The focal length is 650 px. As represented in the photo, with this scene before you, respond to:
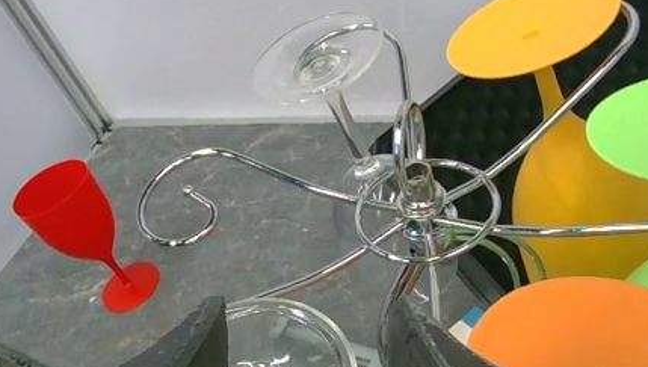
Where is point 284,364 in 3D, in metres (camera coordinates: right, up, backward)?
(-0.012, -0.057, -0.202)

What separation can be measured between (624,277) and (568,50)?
0.097 metres

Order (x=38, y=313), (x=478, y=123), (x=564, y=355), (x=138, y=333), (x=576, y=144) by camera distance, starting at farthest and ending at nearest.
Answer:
(x=38, y=313) > (x=138, y=333) > (x=478, y=123) > (x=576, y=144) > (x=564, y=355)

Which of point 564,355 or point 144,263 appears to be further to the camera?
point 144,263

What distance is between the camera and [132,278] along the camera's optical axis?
768 mm

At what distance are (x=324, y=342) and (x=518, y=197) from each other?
0.184m

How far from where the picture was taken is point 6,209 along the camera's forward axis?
96.1 cm

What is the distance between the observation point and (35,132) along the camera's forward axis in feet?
3.295

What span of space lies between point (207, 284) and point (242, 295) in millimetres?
52

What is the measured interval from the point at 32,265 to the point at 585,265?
768 mm

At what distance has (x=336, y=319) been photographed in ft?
2.083

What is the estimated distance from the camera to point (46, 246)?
0.873 meters

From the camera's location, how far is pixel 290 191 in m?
0.796

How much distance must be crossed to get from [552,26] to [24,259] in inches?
30.99

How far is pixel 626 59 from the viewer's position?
0.600 meters

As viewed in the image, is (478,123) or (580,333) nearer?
(580,333)

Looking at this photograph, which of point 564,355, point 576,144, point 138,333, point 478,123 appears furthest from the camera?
point 138,333

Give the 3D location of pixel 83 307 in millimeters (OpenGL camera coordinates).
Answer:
(-286, -148, -762)

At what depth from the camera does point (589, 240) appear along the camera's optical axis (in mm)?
268

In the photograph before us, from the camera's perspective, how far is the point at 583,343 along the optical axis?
0.184m

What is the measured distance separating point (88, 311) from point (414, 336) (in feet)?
2.347

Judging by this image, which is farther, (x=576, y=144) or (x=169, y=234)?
(x=169, y=234)

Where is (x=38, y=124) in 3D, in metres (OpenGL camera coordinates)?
(-0.441, 0.090, -1.008)
